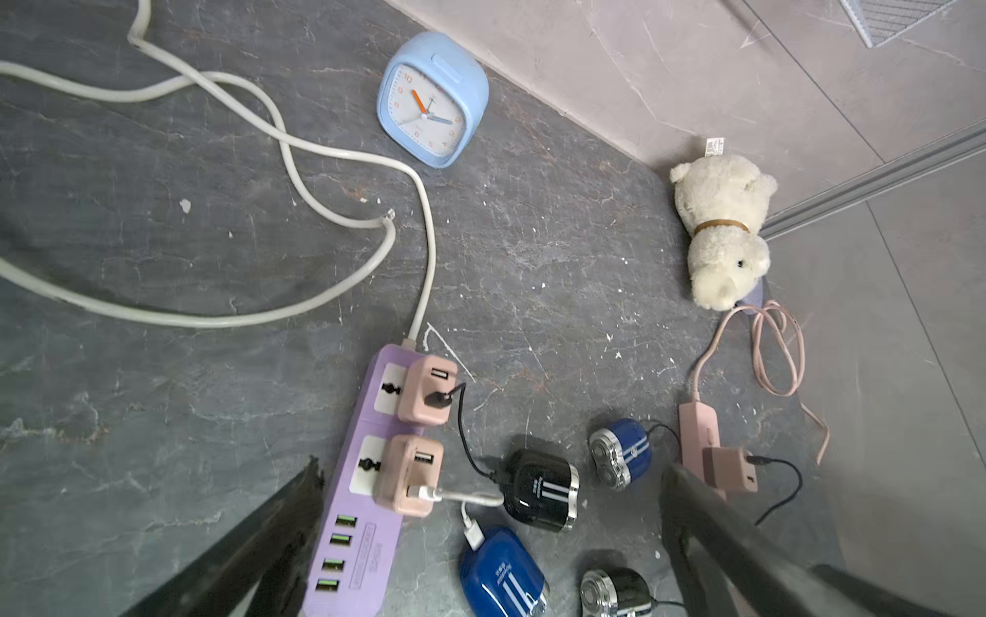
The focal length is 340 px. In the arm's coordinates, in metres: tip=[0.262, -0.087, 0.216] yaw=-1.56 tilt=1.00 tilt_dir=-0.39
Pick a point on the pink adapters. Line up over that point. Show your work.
Pink adapters: at (408, 476)
Going straight down, the gripper lands at: (358, 472)
Error right in the picture ≈ 0.019 m
Error up in the picture ≈ -0.001 m
Picture right, in the arm's axes = (cos(yaw), sin(yaw)) = (cos(-1.56), sin(-1.56)) = (0.011, -1.000)
Picture up, in the arm's axes = (-sin(yaw), cos(yaw)) = (1.000, 0.011)
Move = error right × picture right + error up × picture up = 0.019 × (0.011, -1.000) + (-0.001) × (1.000, 0.011) = (-0.001, -0.019) m
Target = tip + move = (0.262, -0.087) + (-0.001, -0.019) = (0.261, -0.106) m
Length of the move = √((-0.001)² + (-0.019)²) = 0.019 m
Lined up before the move (within 0.02 m)? 0.019 < 0.02, so yes
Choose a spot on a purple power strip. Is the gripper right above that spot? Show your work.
Purple power strip: at (352, 534)
Going straight down, the gripper lands at: (358, 472)
Error right in the picture ≈ 0.001 m
Error up in the picture ≈ -0.034 m
Picture right, in the arm's axes = (cos(yaw), sin(yaw)) = (cos(-1.56), sin(-1.56)) = (0.011, -1.000)
Picture up, in the arm's axes = (-sin(yaw), cos(yaw)) = (1.000, 0.011)
Move = error right × picture right + error up × picture up = 0.001 × (0.011, -1.000) + (-0.034) × (1.000, 0.011) = (-0.034, -0.001) m
Target = tip + move = (0.262, -0.087) + (-0.034, -0.001) = (0.228, -0.088) m
Length of the move = √((-0.034)² + (-0.001)²) = 0.034 m
Lined up (within 0.02 m)? 0.034 ≥ 0.02, so no
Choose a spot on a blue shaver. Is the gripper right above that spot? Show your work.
Blue shaver: at (501, 570)
Going straight down, the gripper lands at: (358, 472)
Error right in the picture ≈ 0.112 m
Error up in the picture ≈ -0.064 m
Picture right, in the arm's axes = (cos(yaw), sin(yaw)) = (cos(-1.56), sin(-1.56)) = (0.011, -1.000)
Picture up, in the arm's axes = (-sin(yaw), cos(yaw)) = (1.000, 0.011)
Move = error right × picture right + error up × picture up = 0.112 × (0.011, -1.000) + (-0.064) × (1.000, 0.011) = (-0.063, -0.113) m
Target = tip + move = (0.262, -0.087) + (-0.063, -0.113) = (0.199, -0.200) m
Length of the move = √((-0.063)² + (-0.113)²) = 0.129 m
Lined up (within 0.02 m)? 0.129 ≥ 0.02, so no
